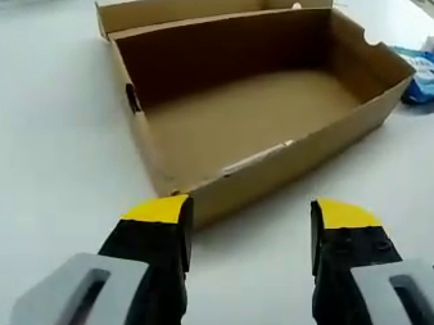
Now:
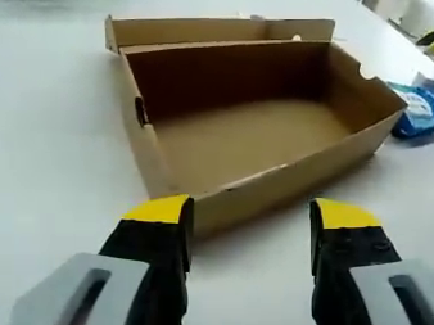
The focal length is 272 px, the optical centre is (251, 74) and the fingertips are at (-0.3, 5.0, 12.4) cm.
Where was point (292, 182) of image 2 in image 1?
[297, 161]
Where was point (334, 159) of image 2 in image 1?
[341, 134]
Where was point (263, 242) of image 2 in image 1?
[268, 225]
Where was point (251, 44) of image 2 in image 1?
[248, 16]
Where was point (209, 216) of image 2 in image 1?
[210, 204]
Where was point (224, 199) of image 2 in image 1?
[224, 185]
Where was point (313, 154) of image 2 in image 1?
[318, 131]
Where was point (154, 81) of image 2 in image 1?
[146, 65]
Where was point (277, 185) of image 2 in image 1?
[281, 165]
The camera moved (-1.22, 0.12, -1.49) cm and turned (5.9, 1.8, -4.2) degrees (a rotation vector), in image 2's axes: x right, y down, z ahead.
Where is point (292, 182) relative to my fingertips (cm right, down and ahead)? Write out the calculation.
Same point in image 1: (297, 161)
Lens distortion: too large to triangulate
Depth ≈ 21.5 cm
Right of the camera ≈ 3.5 cm
Down from the camera ≈ 9.1 cm
From the fingertips = (right, down, depth) - fingertips = (3.5, 9.1, 21.5) - (-0.3, 5.0, 12.4) = (3.8, 4.1, 9.1) cm
Between the fingers? no
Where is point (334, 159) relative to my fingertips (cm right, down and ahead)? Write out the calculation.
Same point in image 1: (341, 134)
Lens distortion: too large to triangulate
Depth ≈ 24.3 cm
Right of the camera ≈ 7.9 cm
Down from the camera ≈ 8.2 cm
From the fingertips = (right, down, depth) - fingertips = (7.9, 8.2, 24.3) - (-0.3, 5.0, 12.4) = (8.2, 3.2, 11.9) cm
Between the fingers? no
